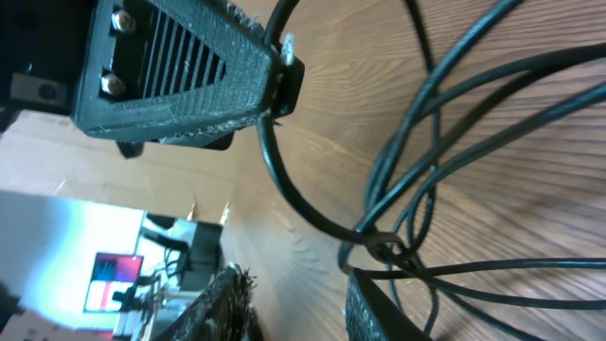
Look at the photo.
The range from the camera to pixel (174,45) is 9.3cm.
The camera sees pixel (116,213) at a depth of 315.8cm.
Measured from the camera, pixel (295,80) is 8.0cm away.
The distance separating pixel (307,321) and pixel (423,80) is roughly 34.0cm.
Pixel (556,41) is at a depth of 21.7cm.
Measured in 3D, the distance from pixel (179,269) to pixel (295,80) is 344.6cm.
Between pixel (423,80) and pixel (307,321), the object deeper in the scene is pixel (307,321).
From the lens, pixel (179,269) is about 312.2cm away.
